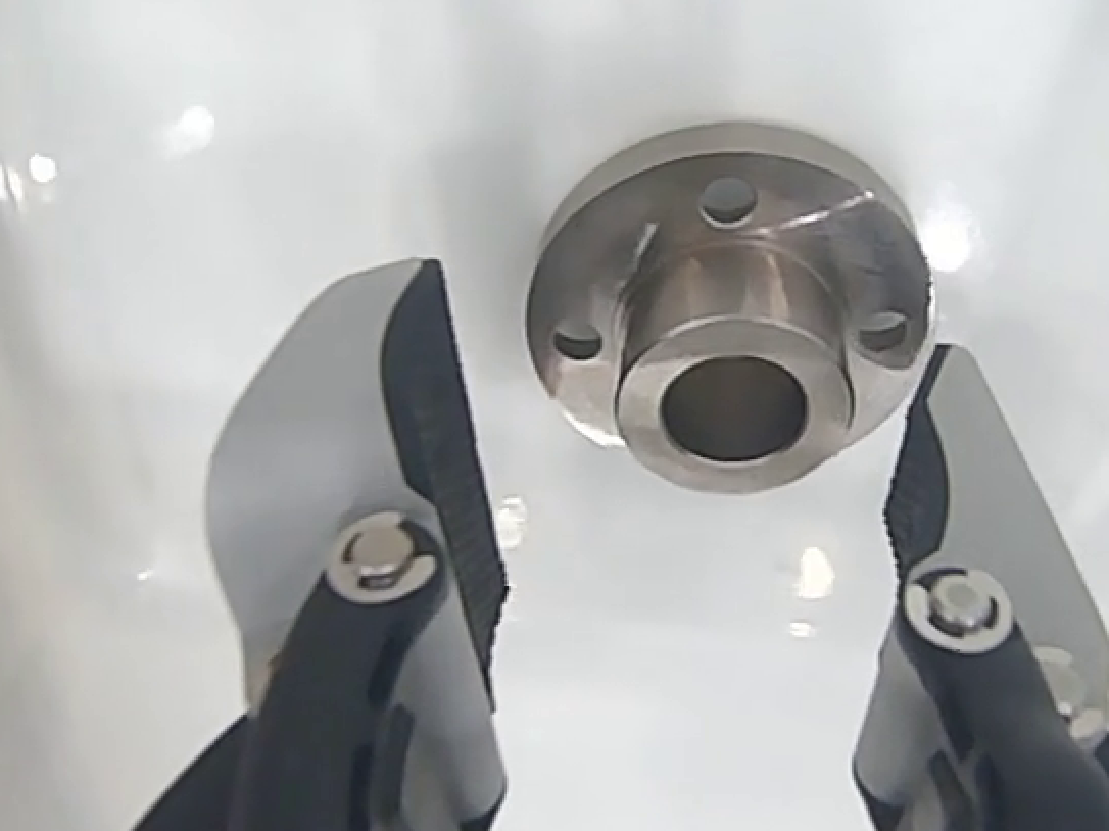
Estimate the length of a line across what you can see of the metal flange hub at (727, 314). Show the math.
Actual span ≈ 4.9 cm
Edges: (649, 471), (816, 136)
Span in pixels = √((816 - 649)² + (471 - 136)²) = 374 px
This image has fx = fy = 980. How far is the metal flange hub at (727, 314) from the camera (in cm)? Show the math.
Depth = focal length · actual span / span in pixels = 980 · 4.9 / 374 = 12.8 cm
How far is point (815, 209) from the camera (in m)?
0.123
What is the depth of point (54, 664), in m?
0.197
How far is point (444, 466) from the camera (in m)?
0.109
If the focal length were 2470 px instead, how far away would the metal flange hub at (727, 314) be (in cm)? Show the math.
Depth = focal length · actual span / span in pixels = 2470 · 4.9 / 374 = 32.4 cm
